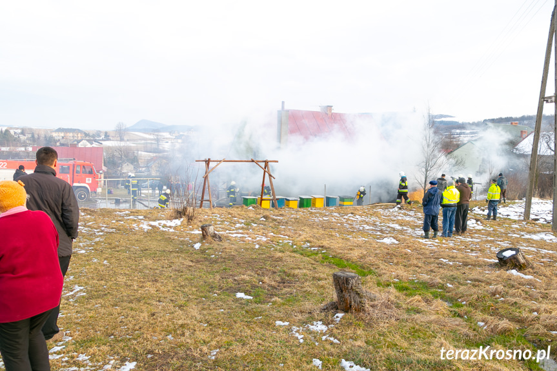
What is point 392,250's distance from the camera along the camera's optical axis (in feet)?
24.8

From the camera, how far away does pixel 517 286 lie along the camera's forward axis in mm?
4980

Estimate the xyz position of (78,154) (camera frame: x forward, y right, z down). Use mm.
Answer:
(41344, -25441, -3939)

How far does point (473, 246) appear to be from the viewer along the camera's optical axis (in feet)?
27.7

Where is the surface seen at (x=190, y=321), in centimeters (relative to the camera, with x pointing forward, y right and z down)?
(385, -104, 161)

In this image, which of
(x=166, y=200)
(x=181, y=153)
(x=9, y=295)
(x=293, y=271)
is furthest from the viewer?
(x=181, y=153)

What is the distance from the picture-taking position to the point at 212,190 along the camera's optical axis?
2336 centimetres

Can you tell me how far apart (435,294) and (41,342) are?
15.7 ft

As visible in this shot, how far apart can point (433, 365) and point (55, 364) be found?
3.43 meters

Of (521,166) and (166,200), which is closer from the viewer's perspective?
(166,200)

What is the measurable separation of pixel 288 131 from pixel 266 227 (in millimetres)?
17331

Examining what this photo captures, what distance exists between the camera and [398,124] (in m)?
28.1

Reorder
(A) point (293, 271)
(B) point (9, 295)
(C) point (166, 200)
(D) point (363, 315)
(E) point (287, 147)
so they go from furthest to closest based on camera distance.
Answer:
(E) point (287, 147) → (C) point (166, 200) → (A) point (293, 271) → (D) point (363, 315) → (B) point (9, 295)

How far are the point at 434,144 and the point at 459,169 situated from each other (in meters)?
14.5

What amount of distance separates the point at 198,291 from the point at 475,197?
31.4m

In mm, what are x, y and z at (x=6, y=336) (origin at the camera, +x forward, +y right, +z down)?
(2182, -1827, 1013)

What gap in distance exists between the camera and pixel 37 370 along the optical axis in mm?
2371

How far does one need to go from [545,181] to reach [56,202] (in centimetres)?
3228

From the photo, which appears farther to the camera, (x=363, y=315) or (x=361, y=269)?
(x=361, y=269)

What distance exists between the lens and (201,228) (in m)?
8.28

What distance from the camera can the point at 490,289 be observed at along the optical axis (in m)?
4.80

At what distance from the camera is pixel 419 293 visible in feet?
15.8

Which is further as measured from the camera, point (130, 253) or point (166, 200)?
point (166, 200)
